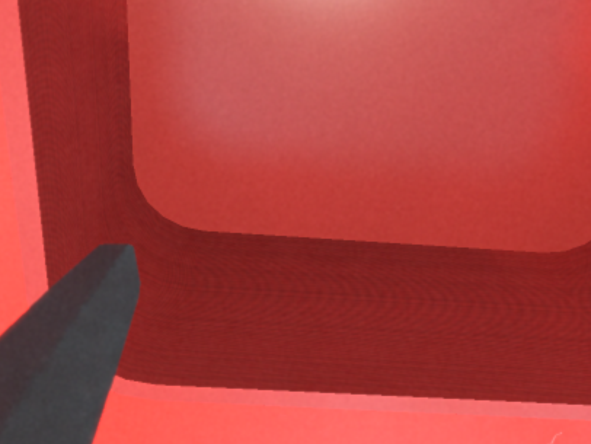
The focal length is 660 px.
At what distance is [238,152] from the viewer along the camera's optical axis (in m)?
0.20

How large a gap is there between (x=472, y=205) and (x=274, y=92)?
0.07 m

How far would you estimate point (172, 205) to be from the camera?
211mm

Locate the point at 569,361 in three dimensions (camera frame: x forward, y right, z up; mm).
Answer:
(168, 71, -36)

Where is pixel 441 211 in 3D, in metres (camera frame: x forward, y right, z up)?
(0.210, 0.047, 0.003)

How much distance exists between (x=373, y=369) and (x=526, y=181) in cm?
8.4

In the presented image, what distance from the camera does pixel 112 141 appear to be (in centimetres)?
17.9

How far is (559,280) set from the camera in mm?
202

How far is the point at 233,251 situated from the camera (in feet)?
0.67

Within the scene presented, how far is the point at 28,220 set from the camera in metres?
0.13

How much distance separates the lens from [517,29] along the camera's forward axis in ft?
0.59

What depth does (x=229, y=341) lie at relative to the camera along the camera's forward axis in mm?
168
